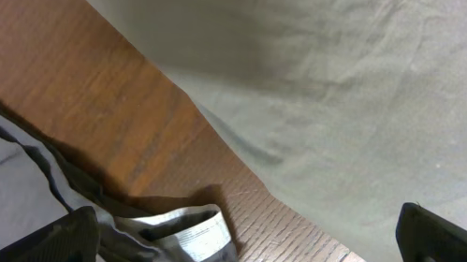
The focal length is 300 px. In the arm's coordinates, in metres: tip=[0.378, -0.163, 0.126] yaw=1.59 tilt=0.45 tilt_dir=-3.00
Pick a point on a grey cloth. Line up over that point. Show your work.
Grey cloth: at (16, 186)
Going straight down, the gripper lands at: (254, 175)
Gap right in the picture ≈ -0.193 m
Gap up in the picture ≈ -0.018 m
Picture right, in the arm's axes = (cos(yaw), sin(yaw)) = (cos(1.59), sin(1.59)) = (-0.019, 1.000)
Picture up, in the arm's axes = (-sin(yaw), cos(yaw)) = (-1.000, -0.019)
Move = gap right × picture right + gap up × picture up = -0.193 × (-0.019, 1.000) + (-0.018) × (-1.000, -0.019) = (0.022, -0.193) m
New position = tip + move = (0.378, -0.163) + (0.022, -0.193) = (0.400, -0.356) m
Length of the move = √(0.022² + (-0.193)²) = 0.194 m
Lined up before moving (within 0.02 m)? 0.194 ≥ 0.02, so no
